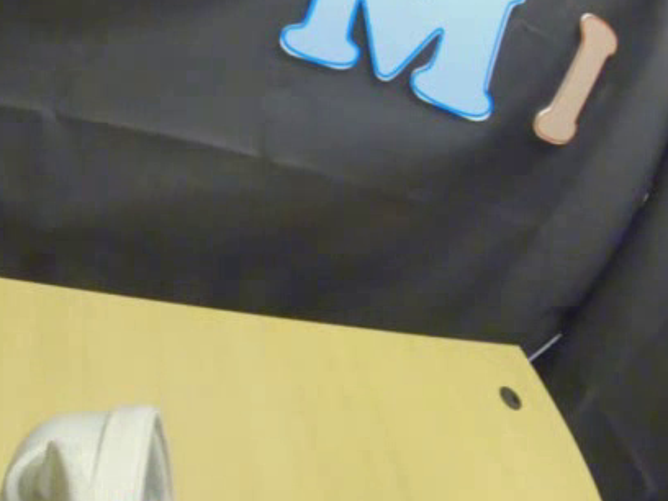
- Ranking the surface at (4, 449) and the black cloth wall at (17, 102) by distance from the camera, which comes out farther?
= black cloth wall at (17, 102)
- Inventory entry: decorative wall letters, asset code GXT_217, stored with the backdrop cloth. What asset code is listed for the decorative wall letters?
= The asset code listed is GXT_217.
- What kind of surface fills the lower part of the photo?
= It is a light yellowish, wood-look tabletop.
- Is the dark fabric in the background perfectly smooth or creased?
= The dark fabric is creased, with visible folds running across it.
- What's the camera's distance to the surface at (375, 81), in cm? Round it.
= 92
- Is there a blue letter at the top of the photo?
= Yes, a light blue letter M is partly in view at the top.
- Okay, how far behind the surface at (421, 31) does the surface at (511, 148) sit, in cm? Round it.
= 21
